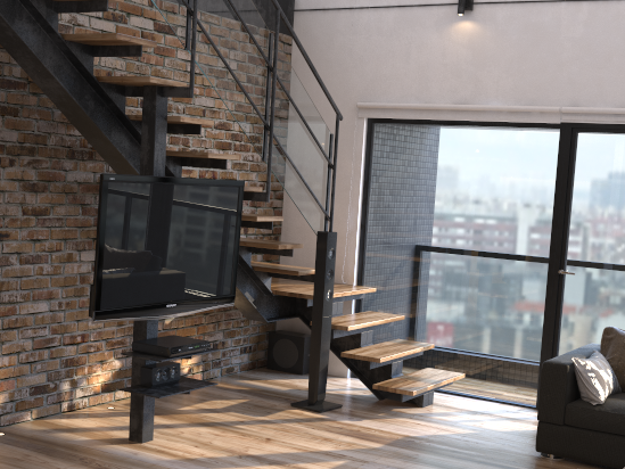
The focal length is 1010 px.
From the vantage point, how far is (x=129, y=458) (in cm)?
540

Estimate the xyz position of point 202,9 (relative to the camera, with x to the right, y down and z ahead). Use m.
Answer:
(-0.60, -1.23, 5.61)

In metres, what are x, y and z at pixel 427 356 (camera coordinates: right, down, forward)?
(0.88, 0.93, 7.65)

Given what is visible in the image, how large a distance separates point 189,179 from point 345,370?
2.86m

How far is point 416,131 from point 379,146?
33 cm

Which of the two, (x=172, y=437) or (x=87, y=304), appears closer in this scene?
(x=172, y=437)

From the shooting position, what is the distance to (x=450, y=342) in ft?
24.8

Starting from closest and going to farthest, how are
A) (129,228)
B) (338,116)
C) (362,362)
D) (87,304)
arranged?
(129,228)
(87,304)
(338,116)
(362,362)

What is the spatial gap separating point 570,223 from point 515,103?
94 cm

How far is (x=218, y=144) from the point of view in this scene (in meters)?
7.42

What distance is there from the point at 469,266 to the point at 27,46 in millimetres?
3666

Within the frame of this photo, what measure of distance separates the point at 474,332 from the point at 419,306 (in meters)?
0.48

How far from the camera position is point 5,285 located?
5815 millimetres

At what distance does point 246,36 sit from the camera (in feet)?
19.6

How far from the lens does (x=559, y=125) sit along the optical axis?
7073 mm

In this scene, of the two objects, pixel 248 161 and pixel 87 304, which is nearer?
pixel 87 304

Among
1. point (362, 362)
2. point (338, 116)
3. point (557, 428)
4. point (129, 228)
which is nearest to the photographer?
point (129, 228)

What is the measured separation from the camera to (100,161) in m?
6.41

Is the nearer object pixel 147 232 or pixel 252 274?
pixel 147 232

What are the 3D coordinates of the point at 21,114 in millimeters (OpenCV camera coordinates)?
(-1657, -679, 5833)

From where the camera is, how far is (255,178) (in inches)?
310

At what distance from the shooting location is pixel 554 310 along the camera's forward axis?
7.10 metres

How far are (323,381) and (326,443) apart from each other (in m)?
0.94
